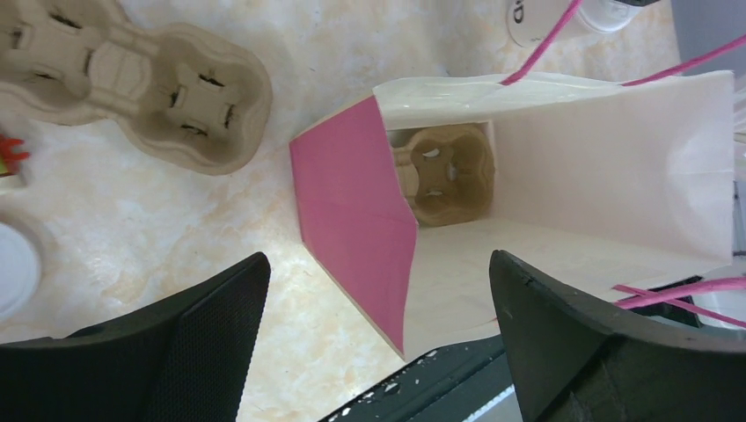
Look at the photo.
If you nudge a selection box from the white lid located at (19, 257) to the brown pulp cup carrier located at (166, 79) on this image using arrow keys, do you press left or right?
right
Which way, right or left, should you tell someone standing in front of the camera and facing it to turn so the white lid located at (19, 257) is straight ahead?
right
